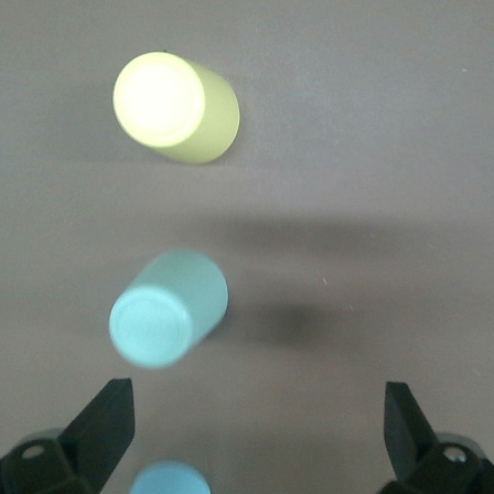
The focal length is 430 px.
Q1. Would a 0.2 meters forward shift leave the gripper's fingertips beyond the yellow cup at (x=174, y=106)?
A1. Yep.

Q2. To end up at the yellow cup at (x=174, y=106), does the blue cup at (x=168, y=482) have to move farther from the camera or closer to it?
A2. Closer.

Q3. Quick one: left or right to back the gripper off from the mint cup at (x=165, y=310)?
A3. Right.

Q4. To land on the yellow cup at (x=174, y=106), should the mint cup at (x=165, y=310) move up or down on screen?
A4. Up.

